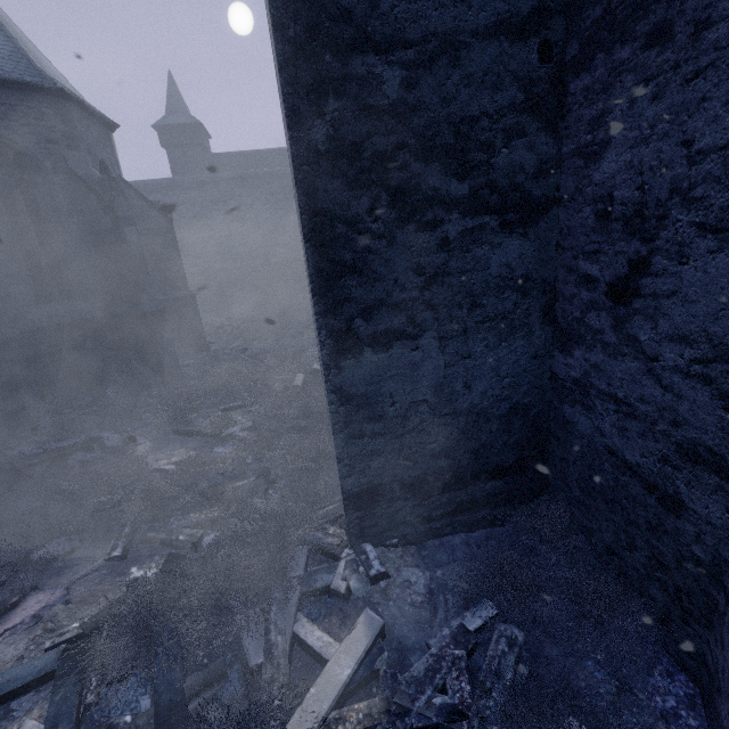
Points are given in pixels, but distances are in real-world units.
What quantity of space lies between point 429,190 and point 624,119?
1.46m

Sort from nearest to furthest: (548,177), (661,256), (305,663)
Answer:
(661,256), (305,663), (548,177)

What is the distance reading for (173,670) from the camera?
3.08 metres

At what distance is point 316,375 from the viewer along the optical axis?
9062 mm

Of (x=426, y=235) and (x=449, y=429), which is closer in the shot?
(x=426, y=235)

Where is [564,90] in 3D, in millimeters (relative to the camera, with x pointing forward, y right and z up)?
(3195, 1752, 2401)

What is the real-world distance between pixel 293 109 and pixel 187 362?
439 inches

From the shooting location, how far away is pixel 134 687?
123 inches

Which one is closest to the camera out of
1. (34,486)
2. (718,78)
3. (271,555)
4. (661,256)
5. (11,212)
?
(718,78)

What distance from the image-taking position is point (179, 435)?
7.58m

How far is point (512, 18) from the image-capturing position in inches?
117

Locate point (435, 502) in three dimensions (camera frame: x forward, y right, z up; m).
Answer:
(4.19, 0.82, -1.59)

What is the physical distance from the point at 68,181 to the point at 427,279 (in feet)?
33.3

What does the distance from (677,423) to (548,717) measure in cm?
214

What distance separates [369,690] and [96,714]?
2.22 meters

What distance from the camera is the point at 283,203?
24609mm

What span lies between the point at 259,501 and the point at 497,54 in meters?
5.54

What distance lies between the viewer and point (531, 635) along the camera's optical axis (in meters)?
3.21

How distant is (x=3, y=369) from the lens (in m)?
7.48

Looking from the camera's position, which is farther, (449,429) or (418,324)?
(449,429)

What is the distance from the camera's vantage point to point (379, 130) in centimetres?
304

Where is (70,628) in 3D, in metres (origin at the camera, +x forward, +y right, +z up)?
(3.61, -2.92, -2.61)

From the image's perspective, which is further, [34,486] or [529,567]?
[34,486]
